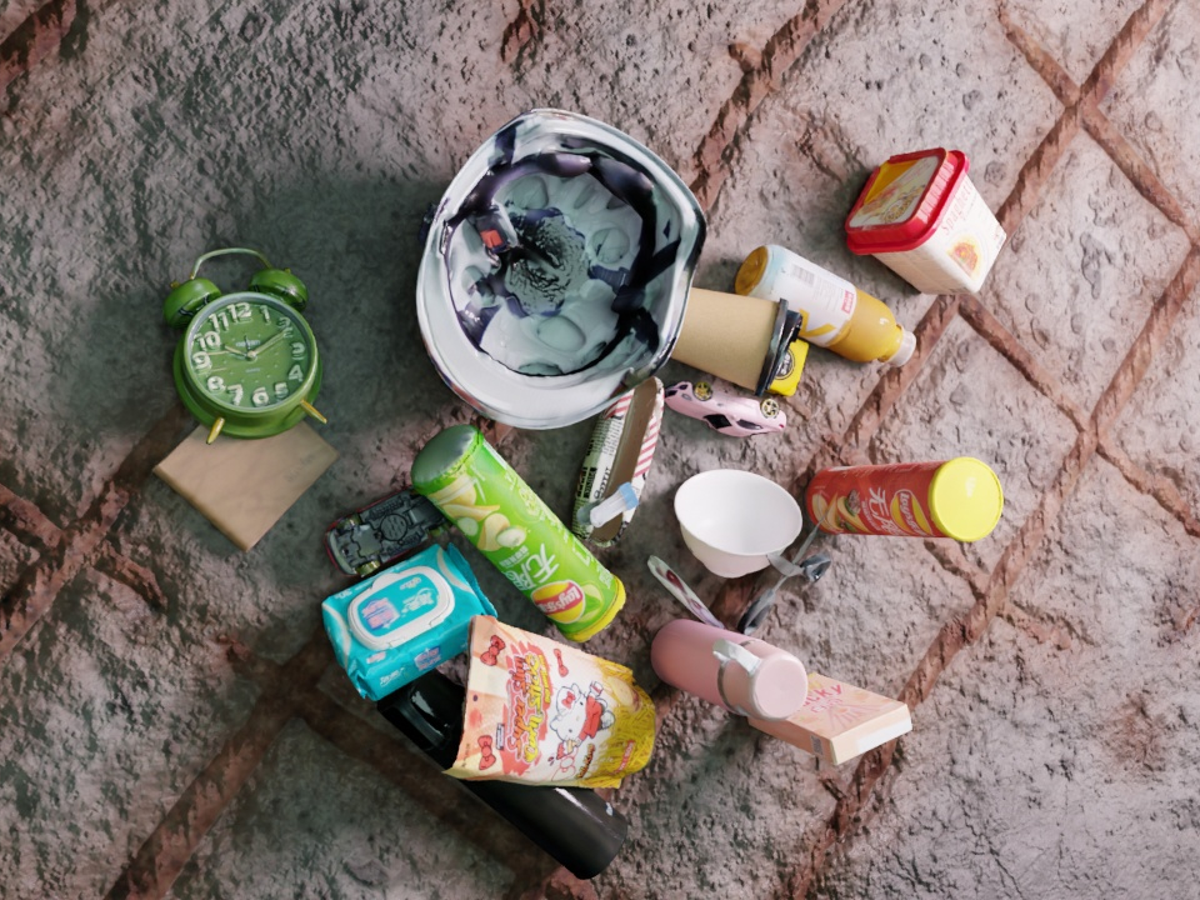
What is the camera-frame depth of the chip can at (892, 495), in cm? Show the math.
Opposite edges: (804, 500), (1003, 500)
Real size parallel to the image plane ≈ 18.3 cm
Size in the image = 1003 - 804 = 199 px
Focal length ≈ 1150 px
Depth = focal length * real size / size in the image = 1150 * 18.3 / 199 = 105.8 cm
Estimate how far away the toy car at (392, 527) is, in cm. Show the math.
Opposite edges: (332, 559), (432, 504)
Real size parallel to the image plane ≈ 9.7 cm
Size in the image = sqrt((432 - 332)^2 + (559 - 504)^2) = 114 px
Depth = focal length * real size / size in the image = 1150 * 9.7 / 114 = 97.9 cm
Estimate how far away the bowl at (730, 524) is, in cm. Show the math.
Opposite edges: (675, 515), (802, 515)
Real size parallel to the image plane ≈ 11.9 cm
Size in the image = 802 - 675 = 127 px
Depth = focal length * real size / size in the image = 1150 * 11.9 / 127 = 107.8 cm
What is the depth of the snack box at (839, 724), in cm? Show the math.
Opposite edges: (747, 719), (911, 729)
Real size parallel to the image plane ≈ 15.2 cm
Size in the image = sqrt((911 - 747)^2 + (729 - 719)^2) = 164 px
Depth = focal length * real size / size in the image = 1150 * 15.2 / 164 = 106.6 cm
